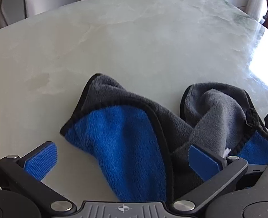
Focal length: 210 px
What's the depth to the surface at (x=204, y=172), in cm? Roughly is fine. About 12 centimeters from the camera.
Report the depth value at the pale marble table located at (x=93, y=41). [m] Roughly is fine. 0.34 meters or so.
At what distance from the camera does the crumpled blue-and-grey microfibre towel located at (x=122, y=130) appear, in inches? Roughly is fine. About 9 inches from the camera.
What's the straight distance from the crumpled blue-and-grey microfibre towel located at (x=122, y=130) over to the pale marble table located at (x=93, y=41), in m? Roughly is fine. I get 0.18 meters.
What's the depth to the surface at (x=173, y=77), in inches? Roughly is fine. Roughly 11 inches.
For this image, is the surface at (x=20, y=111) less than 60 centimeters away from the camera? yes
